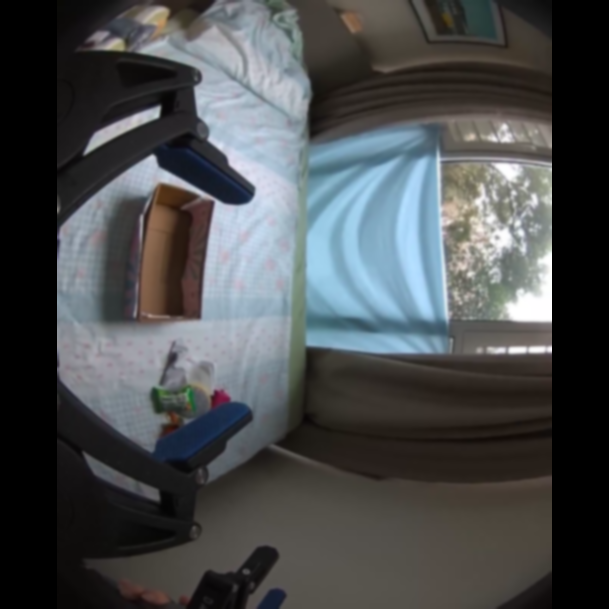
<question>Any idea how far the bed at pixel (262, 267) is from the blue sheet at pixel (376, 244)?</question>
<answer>about 60.0 centimetres</answer>
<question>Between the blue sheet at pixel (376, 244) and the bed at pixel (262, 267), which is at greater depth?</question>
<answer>the blue sheet</answer>
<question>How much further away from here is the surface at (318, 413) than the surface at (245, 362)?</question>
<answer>about 24.4 centimetres</answer>
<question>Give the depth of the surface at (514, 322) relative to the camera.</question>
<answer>about 80.4 centimetres</answer>
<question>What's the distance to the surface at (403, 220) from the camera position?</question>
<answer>about 105.9 centimetres</answer>
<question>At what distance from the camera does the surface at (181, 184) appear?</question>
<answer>about 52.6 centimetres</answer>
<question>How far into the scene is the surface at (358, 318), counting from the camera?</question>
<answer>about 118.6 centimetres</answer>
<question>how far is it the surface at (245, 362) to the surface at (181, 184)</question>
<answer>about 61.4 centimetres</answer>
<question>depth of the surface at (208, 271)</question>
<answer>about 64.3 centimetres</answer>
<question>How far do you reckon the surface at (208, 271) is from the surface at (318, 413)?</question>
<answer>about 77.6 centimetres</answer>
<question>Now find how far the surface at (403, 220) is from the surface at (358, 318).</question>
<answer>about 54.7 centimetres</answer>
